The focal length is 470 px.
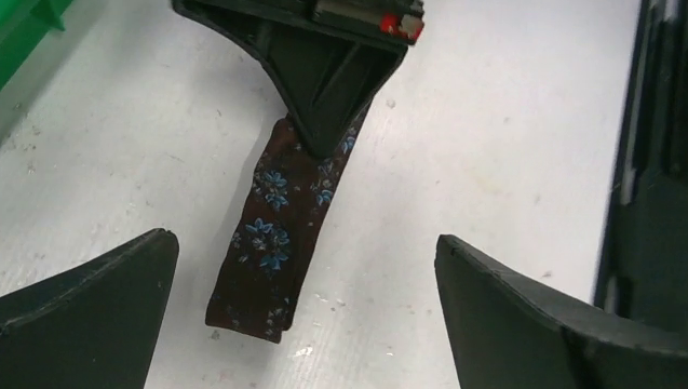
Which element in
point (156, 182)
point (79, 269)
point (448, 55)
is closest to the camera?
point (79, 269)

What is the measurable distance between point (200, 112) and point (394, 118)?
12.0 centimetres

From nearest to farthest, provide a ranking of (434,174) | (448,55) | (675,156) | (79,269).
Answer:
(79,269)
(434,174)
(448,55)
(675,156)

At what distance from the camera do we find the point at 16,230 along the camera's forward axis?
0.21 metres

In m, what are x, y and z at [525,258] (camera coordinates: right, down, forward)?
(0.117, 0.042, 0.309)

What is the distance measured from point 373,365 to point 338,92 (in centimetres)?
14.9

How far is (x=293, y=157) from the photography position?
251 millimetres

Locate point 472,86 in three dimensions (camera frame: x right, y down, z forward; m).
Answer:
(0.088, -0.074, 0.325)

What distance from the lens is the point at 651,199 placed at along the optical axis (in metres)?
0.36

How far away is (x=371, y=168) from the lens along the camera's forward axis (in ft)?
0.94

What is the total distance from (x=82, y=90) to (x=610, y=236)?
35.1 centimetres

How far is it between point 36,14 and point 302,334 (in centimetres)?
21.0

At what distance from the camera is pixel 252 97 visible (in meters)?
0.27

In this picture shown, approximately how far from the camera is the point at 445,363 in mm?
275

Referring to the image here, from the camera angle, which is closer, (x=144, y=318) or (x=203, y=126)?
(x=144, y=318)

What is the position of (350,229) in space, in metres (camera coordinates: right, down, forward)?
(0.003, 0.020, 0.273)

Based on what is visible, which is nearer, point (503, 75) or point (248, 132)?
point (248, 132)

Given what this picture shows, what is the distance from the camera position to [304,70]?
0.692 ft

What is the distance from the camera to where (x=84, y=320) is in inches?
3.60

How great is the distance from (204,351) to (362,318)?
87mm

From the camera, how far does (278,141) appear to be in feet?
0.83

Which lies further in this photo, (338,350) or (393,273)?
(393,273)
